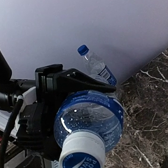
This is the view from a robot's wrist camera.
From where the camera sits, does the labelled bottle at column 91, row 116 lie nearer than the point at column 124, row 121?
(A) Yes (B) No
(A) Yes

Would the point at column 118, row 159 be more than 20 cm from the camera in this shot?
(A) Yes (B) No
(A) Yes

